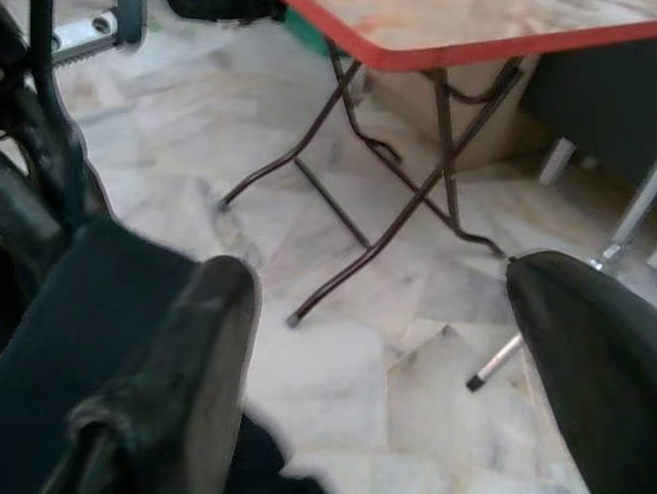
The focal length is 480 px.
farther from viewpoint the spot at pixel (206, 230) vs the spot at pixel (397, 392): The spot at pixel (206, 230)
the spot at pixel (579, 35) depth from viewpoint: 49.7 centimetres
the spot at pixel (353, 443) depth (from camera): 88.0 centimetres
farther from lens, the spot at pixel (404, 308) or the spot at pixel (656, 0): The spot at pixel (404, 308)
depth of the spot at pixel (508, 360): 96.5 centimetres
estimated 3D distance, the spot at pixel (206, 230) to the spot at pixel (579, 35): 92.6 centimetres
